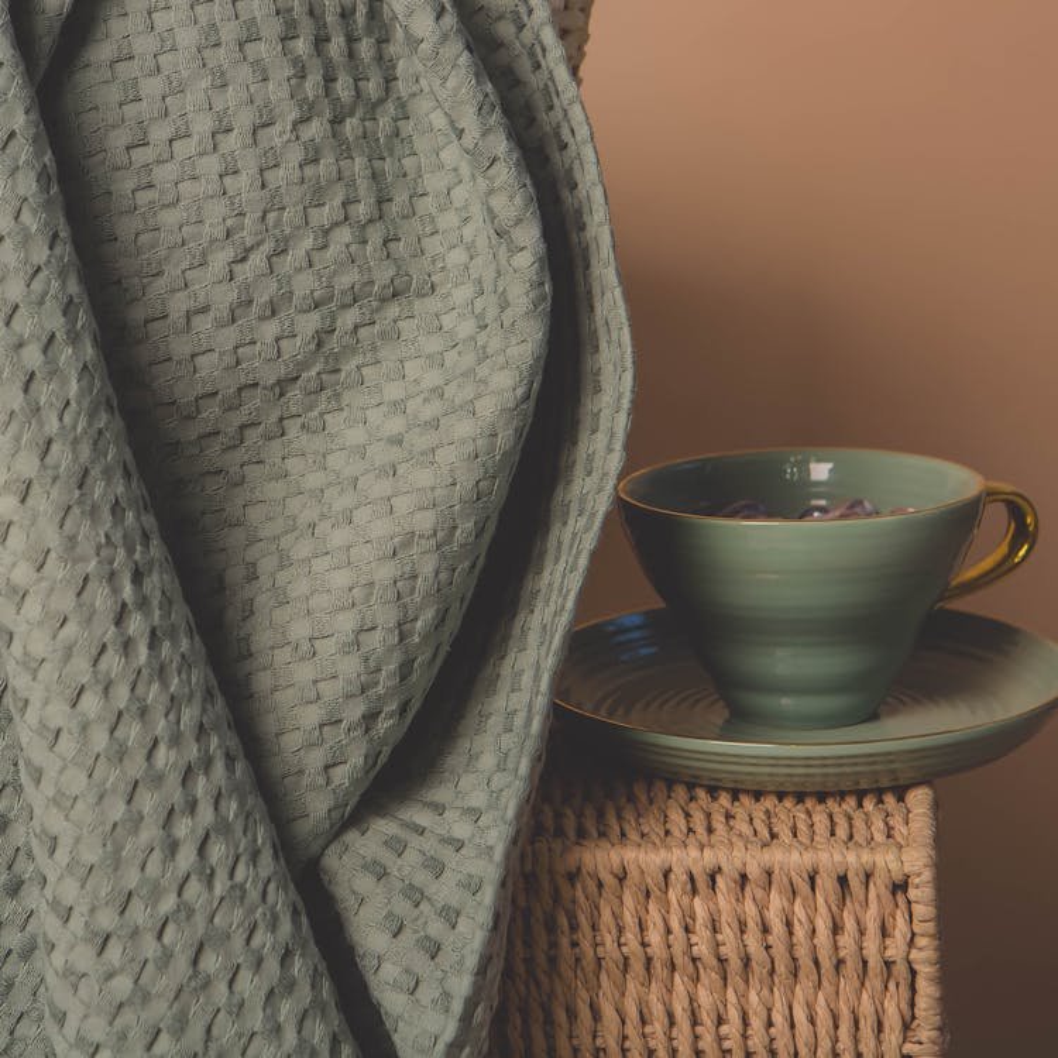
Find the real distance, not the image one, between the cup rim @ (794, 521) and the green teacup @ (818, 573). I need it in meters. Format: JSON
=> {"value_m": 0.016}
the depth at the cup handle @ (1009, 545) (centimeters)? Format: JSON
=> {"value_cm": 64.1}
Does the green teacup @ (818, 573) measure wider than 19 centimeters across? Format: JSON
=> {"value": false}
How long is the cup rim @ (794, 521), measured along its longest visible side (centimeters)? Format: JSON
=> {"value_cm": 10.6}
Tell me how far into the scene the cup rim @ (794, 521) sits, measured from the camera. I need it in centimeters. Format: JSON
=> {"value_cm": 57.7}
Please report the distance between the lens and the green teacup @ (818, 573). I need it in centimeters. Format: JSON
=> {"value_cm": 58.0}
